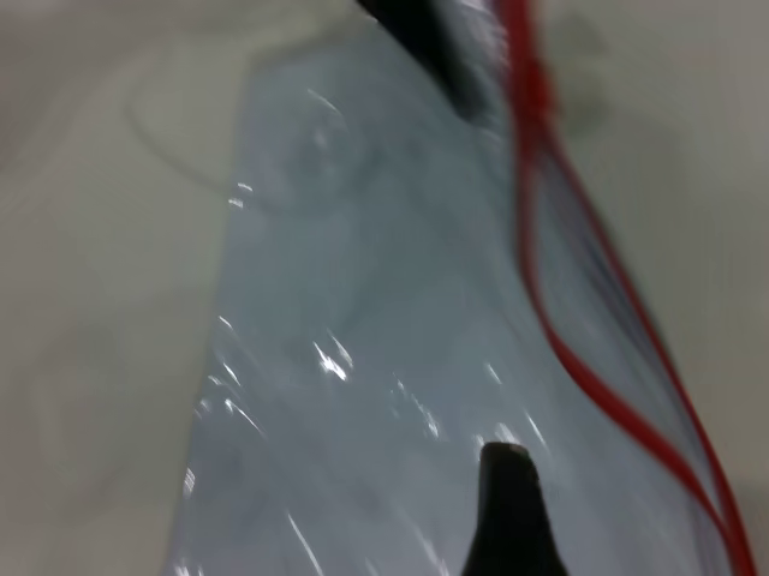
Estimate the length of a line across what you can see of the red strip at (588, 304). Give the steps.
Actual span ≈ 3.8 cm
Endpoints: (542, 324), (632, 286)
Span in pixels = √((632 − 542)² + (324 − 286)²) = 98 px
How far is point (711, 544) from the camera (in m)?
0.258
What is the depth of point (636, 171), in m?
0.304
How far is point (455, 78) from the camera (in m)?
0.334
